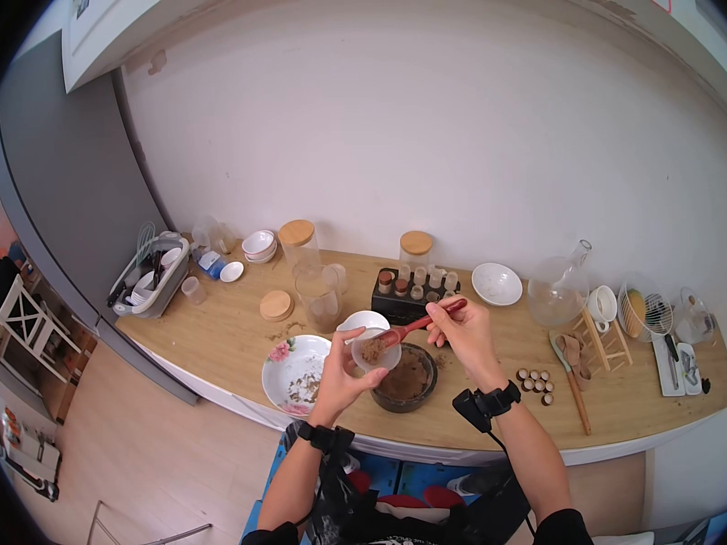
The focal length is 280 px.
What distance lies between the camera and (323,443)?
1.167 feet

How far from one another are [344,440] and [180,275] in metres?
0.775

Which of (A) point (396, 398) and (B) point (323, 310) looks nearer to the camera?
(A) point (396, 398)

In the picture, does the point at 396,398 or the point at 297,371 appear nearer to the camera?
the point at 396,398

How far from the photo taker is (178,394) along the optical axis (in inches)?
43.06

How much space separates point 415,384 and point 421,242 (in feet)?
1.188

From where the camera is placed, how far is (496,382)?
0.302 meters

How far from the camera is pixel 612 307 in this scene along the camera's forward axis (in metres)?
0.554

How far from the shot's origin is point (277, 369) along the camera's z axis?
0.619 m

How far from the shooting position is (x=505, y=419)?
0.295 meters

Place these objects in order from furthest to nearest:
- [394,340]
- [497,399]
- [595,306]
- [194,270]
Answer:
1. [194,270]
2. [595,306]
3. [394,340]
4. [497,399]

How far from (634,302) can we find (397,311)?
2.527ft

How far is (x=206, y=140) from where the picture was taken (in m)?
1.625

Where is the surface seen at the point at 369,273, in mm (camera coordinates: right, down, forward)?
(19, 3, 834)

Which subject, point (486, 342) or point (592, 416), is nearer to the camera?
point (486, 342)

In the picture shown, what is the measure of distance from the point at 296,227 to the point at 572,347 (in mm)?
814

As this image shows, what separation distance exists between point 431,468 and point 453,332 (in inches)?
35.41

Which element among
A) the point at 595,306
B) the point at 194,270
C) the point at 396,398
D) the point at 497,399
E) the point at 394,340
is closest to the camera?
the point at 497,399

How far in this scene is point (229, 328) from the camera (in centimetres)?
71.5

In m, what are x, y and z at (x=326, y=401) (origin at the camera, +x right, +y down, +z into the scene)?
(-0.055, 0.186, 0.372)

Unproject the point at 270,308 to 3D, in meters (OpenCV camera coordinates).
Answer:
(-0.258, 0.098, 0.739)

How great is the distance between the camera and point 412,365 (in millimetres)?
566

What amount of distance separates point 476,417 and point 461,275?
1.535 feet
